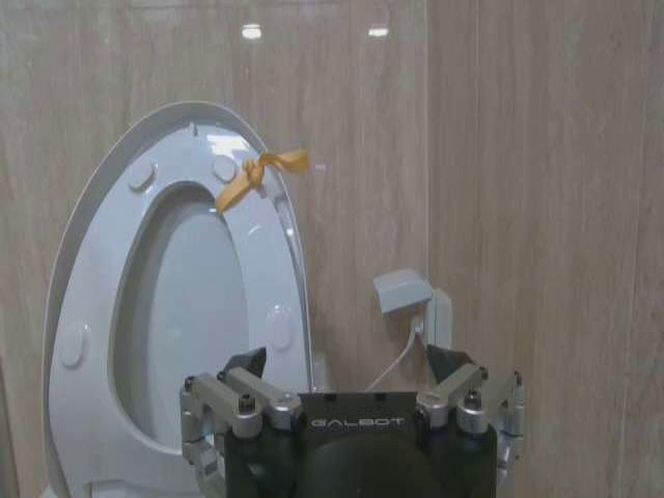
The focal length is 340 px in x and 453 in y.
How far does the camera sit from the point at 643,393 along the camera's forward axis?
0.259 m

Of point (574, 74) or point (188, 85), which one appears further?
point (188, 85)

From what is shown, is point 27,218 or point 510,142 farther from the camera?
point 27,218

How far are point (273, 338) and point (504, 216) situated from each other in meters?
0.329

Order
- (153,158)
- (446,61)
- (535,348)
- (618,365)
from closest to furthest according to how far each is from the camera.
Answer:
(618,365), (535,348), (153,158), (446,61)

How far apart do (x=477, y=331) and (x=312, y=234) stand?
374mm

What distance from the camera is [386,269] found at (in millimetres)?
748

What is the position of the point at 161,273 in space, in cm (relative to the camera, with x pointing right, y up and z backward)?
(-27.0, -2.0, -51.8)

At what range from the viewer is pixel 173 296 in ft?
1.705

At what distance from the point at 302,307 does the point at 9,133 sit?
2.390ft

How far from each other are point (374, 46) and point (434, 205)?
29.4cm

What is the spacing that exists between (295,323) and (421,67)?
54.3 cm

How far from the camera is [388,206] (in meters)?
0.744

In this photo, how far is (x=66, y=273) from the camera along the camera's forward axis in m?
0.491

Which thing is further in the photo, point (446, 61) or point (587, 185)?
point (446, 61)

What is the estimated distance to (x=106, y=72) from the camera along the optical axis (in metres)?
0.705

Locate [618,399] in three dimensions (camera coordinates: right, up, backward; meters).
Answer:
(0.240, -0.091, -0.280)

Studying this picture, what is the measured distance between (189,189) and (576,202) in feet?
1.631

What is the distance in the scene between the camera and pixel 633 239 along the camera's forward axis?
26.6 cm

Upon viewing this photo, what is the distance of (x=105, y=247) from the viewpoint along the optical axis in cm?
49.1

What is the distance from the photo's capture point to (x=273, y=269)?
45.0 centimetres

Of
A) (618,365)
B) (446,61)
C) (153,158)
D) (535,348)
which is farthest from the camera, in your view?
(446,61)

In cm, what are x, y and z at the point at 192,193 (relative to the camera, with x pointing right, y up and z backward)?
(-21.8, 7.2, -51.2)
